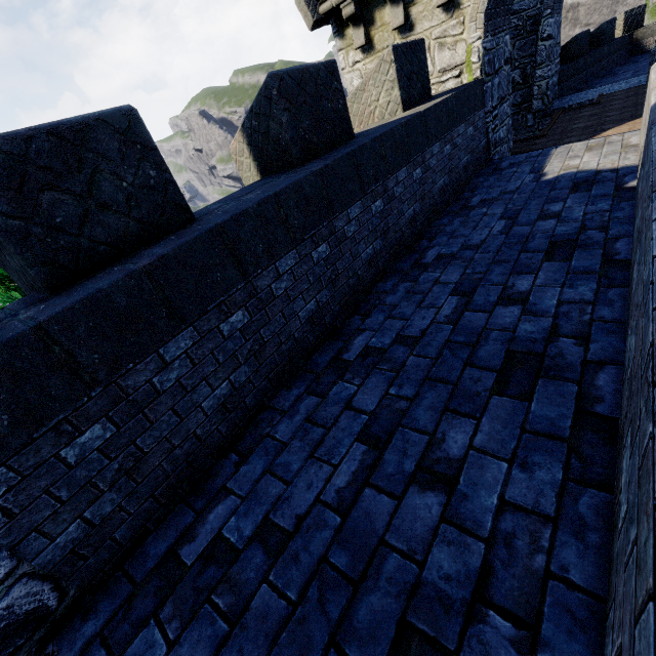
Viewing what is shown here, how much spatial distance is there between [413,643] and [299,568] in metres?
0.71

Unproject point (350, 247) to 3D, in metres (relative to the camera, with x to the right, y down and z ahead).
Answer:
(0.27, -0.99, 4.05)

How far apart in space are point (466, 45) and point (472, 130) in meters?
1.82

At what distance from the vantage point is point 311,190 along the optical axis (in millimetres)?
3424

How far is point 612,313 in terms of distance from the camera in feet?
9.16

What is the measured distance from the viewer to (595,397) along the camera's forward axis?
226 centimetres

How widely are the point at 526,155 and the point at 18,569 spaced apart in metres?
9.72

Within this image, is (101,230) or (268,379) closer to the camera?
(101,230)

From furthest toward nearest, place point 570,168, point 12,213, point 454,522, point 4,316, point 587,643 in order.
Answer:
point 570,168 > point 4,316 > point 12,213 > point 454,522 > point 587,643

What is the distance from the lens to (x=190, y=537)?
7.82 ft

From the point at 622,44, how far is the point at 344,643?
25.7 metres

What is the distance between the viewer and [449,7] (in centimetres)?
663

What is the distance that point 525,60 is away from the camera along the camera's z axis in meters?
12.2

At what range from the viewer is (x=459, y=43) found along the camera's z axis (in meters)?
6.87

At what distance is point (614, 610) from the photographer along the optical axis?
48.2 inches

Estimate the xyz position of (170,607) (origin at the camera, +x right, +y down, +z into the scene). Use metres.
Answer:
(-0.98, 1.74, 2.04)

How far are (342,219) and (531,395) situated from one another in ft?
8.70

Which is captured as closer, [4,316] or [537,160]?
[4,316]

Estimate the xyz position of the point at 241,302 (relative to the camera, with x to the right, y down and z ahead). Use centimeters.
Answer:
(-77, -22, 293)

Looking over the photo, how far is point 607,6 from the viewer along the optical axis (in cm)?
5394

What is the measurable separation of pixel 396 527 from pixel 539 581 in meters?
0.73

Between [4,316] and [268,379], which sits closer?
[4,316]

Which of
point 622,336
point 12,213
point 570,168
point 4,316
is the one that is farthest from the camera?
point 570,168
